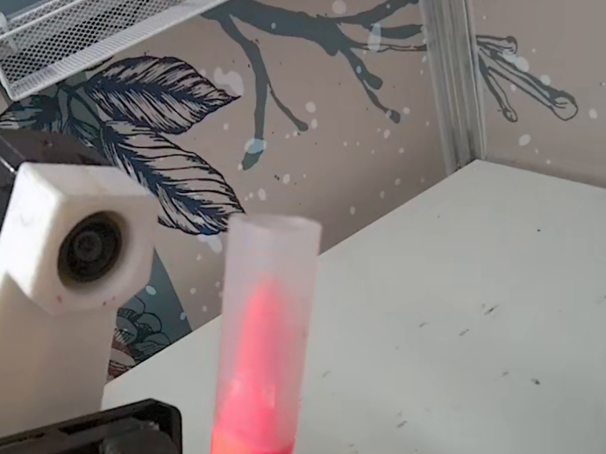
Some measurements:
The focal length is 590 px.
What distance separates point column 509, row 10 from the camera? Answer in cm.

78.6

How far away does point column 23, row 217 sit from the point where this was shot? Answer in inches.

5.2

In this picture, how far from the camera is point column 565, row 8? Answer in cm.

72.9

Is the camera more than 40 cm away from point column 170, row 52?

yes

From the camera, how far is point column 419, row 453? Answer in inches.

18.5

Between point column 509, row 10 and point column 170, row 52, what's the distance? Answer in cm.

40.5

